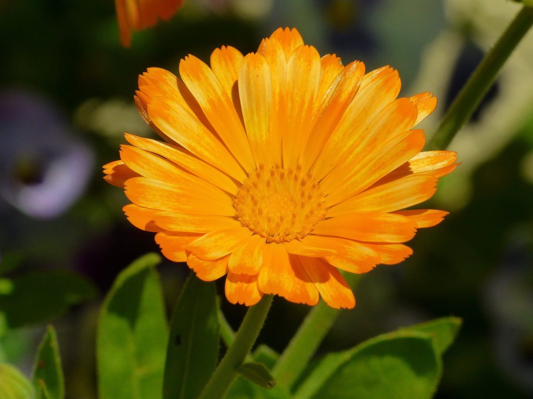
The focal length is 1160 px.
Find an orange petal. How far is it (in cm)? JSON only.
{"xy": [278, 94], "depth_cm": 19.7}
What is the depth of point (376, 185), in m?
0.191
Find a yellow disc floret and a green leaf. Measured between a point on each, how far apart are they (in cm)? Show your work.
Yellow disc floret: at (280, 203), depth ≈ 21.1 cm
Green leaf: at (132, 334), depth ≈ 22.7 cm
Offset across the image ≈ 3.9 cm
Depth offset = 22.7 − 21.1 = 1.6 cm
Distance = √(offset across the image² + depth offset²) = √(3.9² + 1.6²) = 4.2 cm
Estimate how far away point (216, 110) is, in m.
0.196
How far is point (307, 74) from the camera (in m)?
0.193
